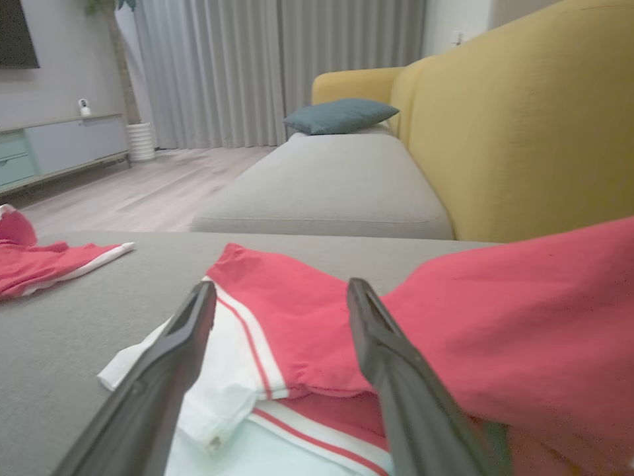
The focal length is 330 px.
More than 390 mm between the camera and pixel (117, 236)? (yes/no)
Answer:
yes
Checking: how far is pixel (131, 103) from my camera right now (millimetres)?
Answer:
3169
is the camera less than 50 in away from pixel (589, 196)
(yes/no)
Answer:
yes
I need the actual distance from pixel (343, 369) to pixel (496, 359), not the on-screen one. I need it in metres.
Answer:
0.074
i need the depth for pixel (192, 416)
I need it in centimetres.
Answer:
17.8
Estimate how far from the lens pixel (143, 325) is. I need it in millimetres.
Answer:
275
